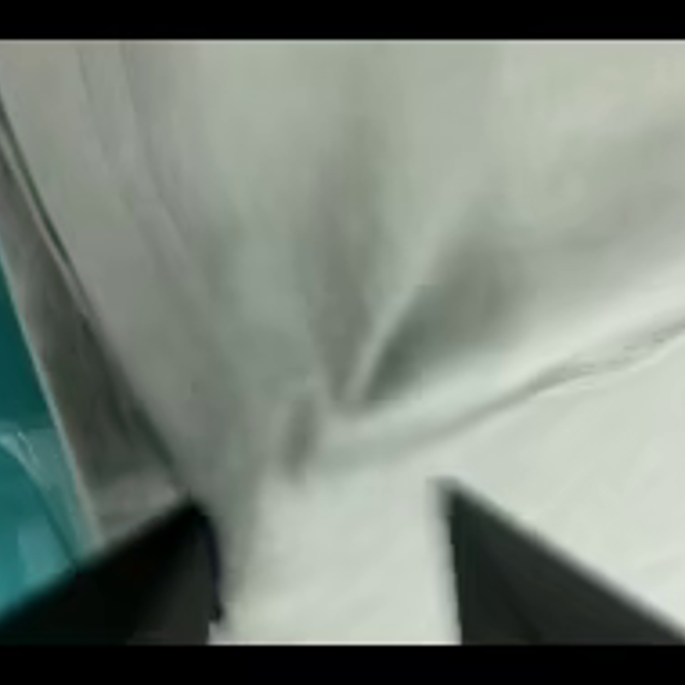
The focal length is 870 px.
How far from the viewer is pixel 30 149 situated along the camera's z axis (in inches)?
6.19

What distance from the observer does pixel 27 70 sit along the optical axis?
0.495ft

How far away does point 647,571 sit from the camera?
32.4 centimetres

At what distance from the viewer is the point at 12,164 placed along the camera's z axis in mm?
157
